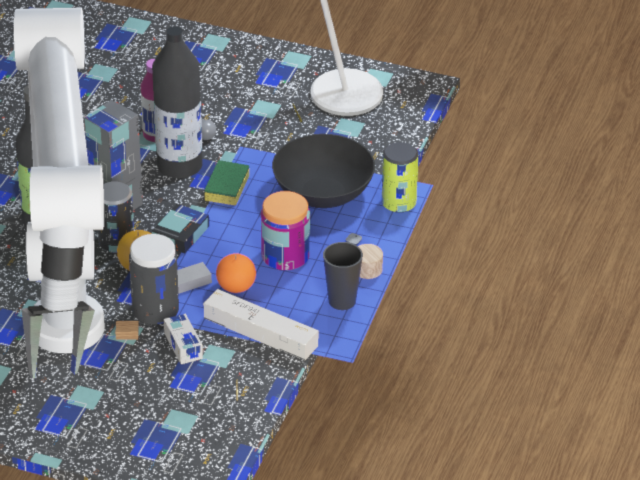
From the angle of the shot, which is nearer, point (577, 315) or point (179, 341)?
point (179, 341)

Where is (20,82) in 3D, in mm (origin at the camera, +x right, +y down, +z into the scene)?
(-597, -314, 5040)

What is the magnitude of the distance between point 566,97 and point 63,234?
8.109 ft

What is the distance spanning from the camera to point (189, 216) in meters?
4.67

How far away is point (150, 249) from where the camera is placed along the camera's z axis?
4417 mm

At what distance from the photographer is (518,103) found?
243.60 inches

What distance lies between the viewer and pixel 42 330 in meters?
4.42

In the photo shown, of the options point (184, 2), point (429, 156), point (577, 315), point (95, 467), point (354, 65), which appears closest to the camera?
point (95, 467)

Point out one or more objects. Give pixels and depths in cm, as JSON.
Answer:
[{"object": "can", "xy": [116, 215], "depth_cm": 457.7}, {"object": "ball", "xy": [208, 129], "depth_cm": 487.3}]

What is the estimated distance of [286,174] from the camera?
15.680 ft

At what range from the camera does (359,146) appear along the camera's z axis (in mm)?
4788

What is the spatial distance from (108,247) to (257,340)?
36.5 centimetres

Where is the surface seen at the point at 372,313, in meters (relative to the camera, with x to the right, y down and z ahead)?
(0.094, 0.131, 4.515)

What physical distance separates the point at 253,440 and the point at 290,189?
60.1 centimetres

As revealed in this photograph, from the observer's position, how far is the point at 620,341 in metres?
5.53

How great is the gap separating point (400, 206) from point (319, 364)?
2.732 ft

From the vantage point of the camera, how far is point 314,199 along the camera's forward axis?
183.84 inches

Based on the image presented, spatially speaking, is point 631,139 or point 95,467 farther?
point 631,139
